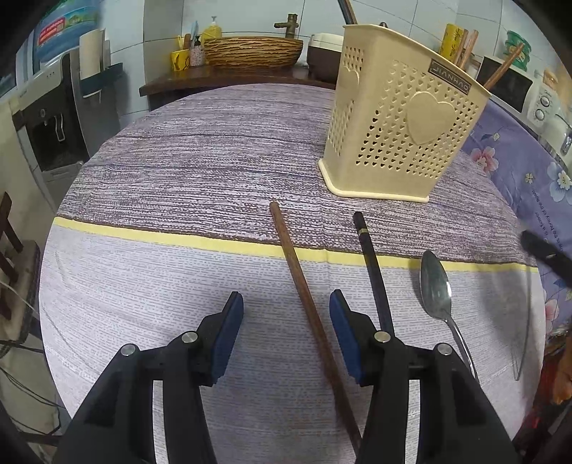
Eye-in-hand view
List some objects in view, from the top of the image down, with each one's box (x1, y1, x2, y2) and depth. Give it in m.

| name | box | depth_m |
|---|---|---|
| beige plastic basket | [319, 25, 490, 202] | 0.132 |
| brown wooden chopstick | [270, 202, 361, 455] | 0.096 |
| black chopstick | [353, 212, 395, 337] | 0.141 |
| metal spoon | [420, 250, 478, 382] | 0.135 |

